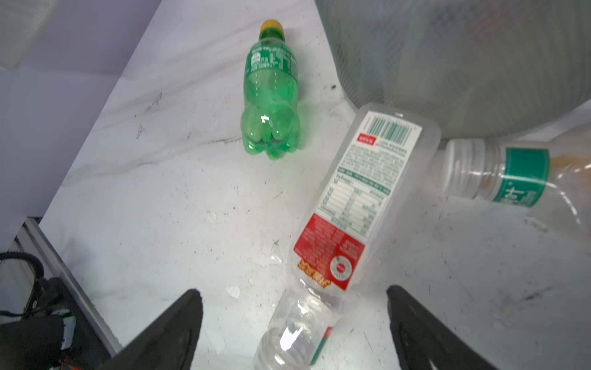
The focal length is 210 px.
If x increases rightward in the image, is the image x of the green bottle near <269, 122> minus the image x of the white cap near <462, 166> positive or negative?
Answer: negative
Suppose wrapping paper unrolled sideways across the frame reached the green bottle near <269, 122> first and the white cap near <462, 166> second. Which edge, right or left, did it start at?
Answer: left
